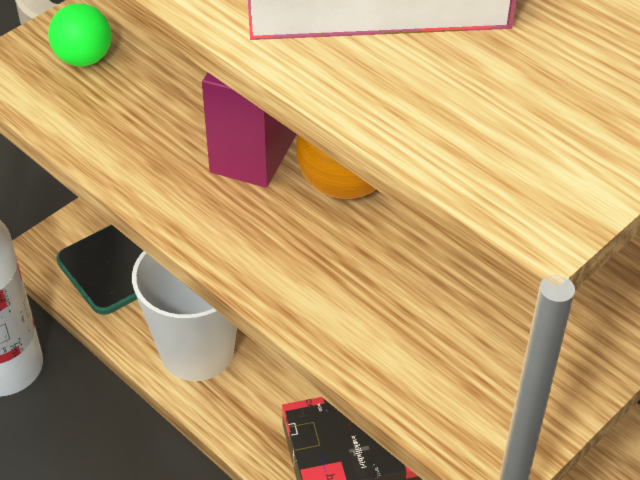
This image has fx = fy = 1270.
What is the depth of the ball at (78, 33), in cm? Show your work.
Physical span: about 4.1 cm
Opposite edges: (57, 12), (101, 56)
Apparent span = sqrt((101 - 57)^2 + (56 - 12)^2) = 62 px
Depth = focal length * physical span / apparent span = 1270 * 4.1 / 62 = 84.0 cm
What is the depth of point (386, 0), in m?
0.59
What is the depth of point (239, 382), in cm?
94.6
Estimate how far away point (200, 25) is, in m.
0.61
